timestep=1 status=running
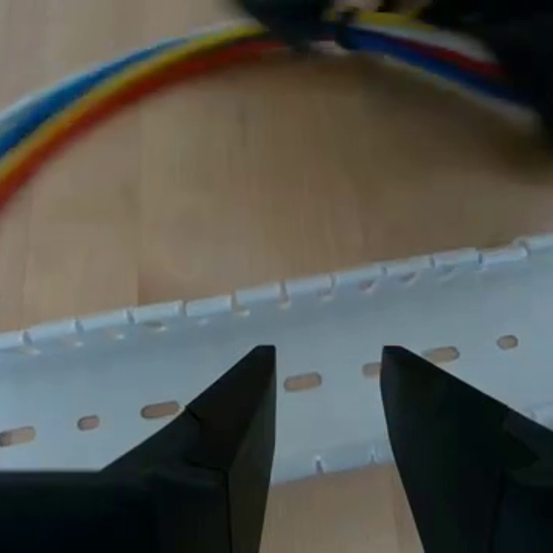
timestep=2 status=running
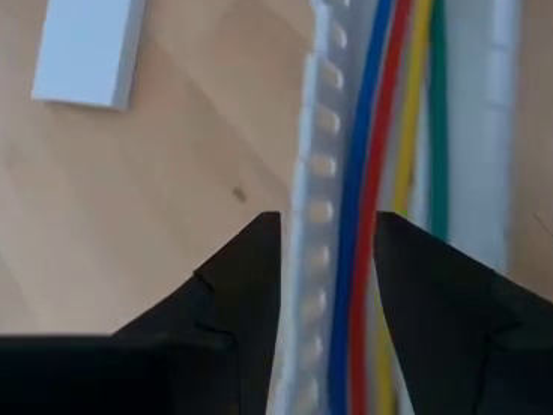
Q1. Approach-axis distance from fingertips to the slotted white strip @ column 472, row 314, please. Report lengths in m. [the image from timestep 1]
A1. 0.068

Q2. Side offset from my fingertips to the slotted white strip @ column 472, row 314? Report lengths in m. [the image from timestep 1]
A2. right by 0.055

